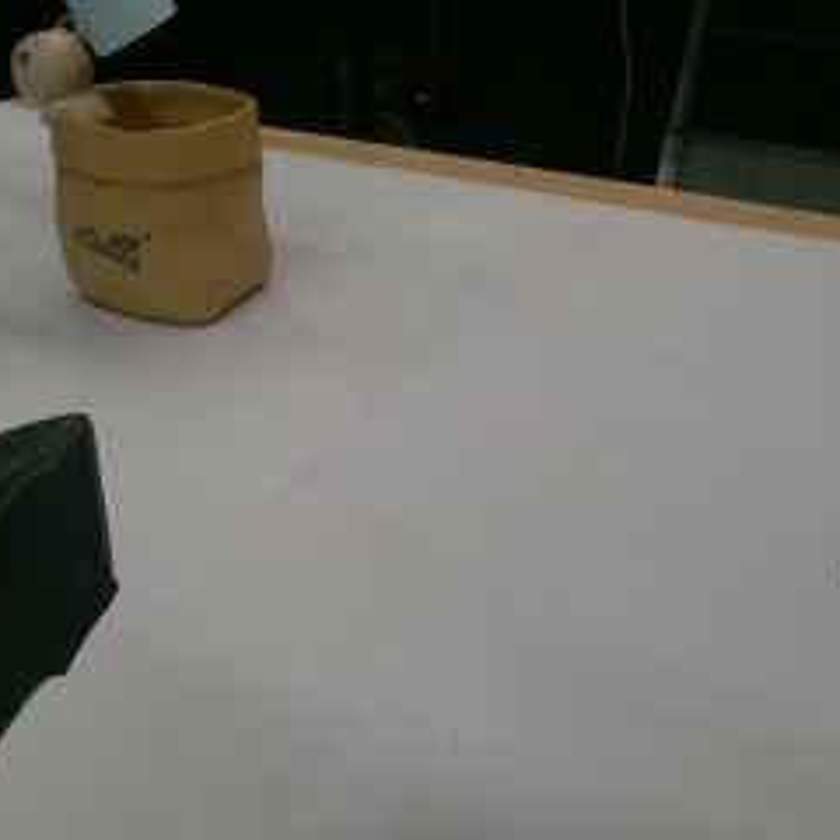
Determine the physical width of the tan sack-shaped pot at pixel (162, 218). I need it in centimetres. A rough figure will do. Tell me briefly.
roughly 8 centimeters

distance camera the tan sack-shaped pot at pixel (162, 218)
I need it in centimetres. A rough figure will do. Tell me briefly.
It's roughly 27 centimeters from the lens.

